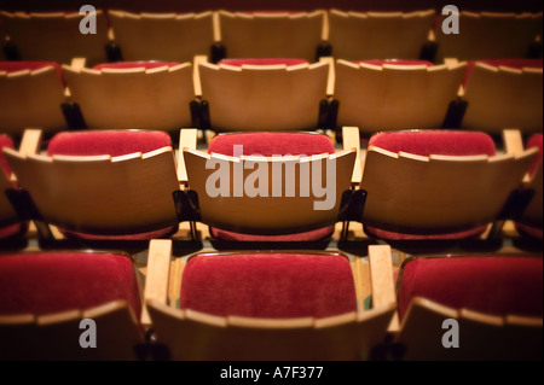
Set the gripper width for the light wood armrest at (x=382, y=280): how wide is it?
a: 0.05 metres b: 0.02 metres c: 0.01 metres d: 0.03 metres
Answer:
a
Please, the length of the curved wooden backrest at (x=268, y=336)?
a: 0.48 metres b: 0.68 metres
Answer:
a
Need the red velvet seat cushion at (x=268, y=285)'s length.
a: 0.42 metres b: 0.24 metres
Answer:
a
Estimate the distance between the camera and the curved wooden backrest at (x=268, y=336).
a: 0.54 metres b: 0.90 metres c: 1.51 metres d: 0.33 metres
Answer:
c
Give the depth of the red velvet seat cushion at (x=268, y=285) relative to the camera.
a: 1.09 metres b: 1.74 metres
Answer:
b
